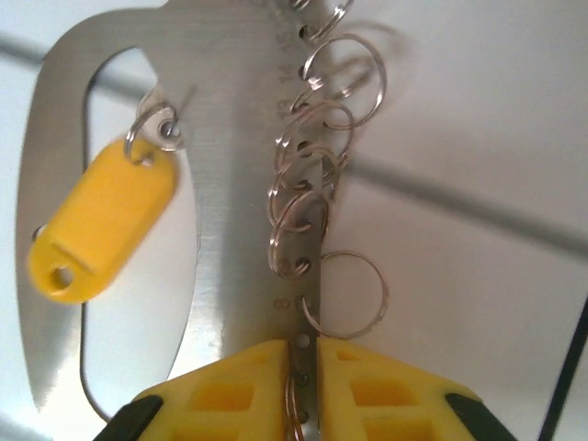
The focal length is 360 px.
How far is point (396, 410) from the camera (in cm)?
5.9
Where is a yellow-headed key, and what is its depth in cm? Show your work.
Pixel: (119, 197)
Opposite edges: (46, 296), (157, 147)
Size in the image = sqrt((157 - 46)^2 + (296 - 147)^2) = 186 px
True size: about 5.0 cm
Depth = focal length * true size / size in the image = 360 * 5.0 / 186 = 9.7 cm
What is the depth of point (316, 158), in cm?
9.5
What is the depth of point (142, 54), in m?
0.098
